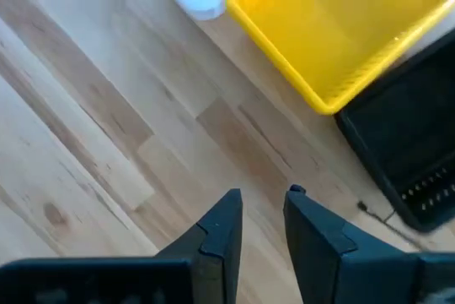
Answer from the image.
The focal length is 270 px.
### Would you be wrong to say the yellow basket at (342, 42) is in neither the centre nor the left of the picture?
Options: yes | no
no

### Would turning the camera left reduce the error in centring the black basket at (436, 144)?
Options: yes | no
no

